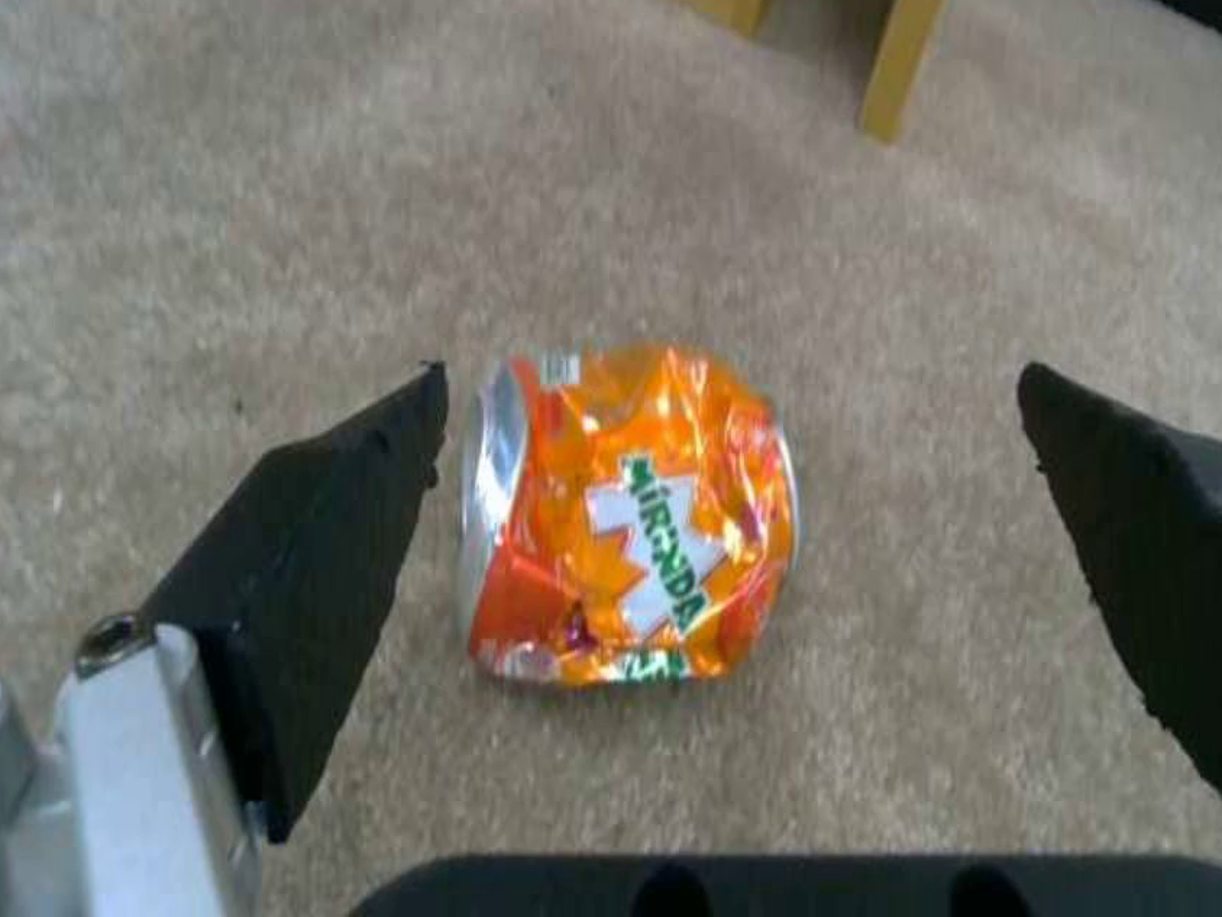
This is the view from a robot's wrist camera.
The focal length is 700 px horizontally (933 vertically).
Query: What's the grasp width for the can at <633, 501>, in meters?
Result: 0.099
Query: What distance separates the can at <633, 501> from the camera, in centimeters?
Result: 21.9
